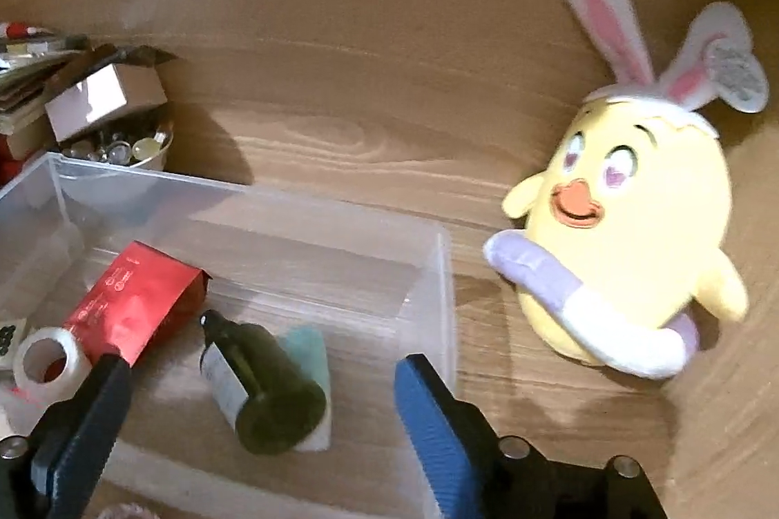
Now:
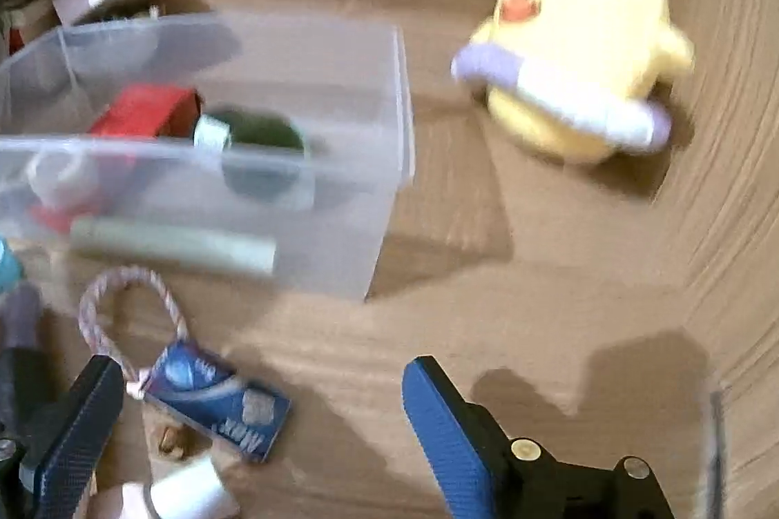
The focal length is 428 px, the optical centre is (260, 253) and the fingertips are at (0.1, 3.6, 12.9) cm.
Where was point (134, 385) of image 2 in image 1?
out of view
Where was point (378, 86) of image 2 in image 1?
[409, 281]
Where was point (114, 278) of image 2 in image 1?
[115, 514]
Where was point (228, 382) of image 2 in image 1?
out of view
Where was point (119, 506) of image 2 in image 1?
out of view
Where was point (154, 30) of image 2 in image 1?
[159, 178]
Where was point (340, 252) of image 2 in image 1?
out of view
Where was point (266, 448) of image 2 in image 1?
out of view
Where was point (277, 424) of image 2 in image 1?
out of view
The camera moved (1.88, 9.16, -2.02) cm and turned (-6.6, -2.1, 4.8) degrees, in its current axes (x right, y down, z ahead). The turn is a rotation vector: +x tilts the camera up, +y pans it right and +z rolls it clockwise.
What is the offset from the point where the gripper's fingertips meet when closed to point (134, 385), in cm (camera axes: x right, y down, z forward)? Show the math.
Match in image 1: out of view, so can't triangulate
Estimated depth ≈ 15.0 cm
Right of the camera ≈ -4.7 cm
Down from the camera ≈ 5.0 cm
From the fingertips = (right, down, depth) − fingertips = (-4.7, 5.0, 15.0) − (0.1, 3.6, 12.9) = (-4.8, 1.4, 2.1) cm
Between the fingers? no
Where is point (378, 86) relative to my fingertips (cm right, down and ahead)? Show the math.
Match in image 1: (409, 281)
Lens distortion: too large to triangulate
Estimated depth ≈ 25.9 cm
Right of the camera ≈ 7.8 cm
Down from the camera ≈ -11.0 cm
From the fingertips = (right, down, depth) − fingertips = (7.8, -11.0, 25.9) − (0.1, 3.6, 12.9) = (7.7, -14.6, 13.0) cm
Between the fingers? no
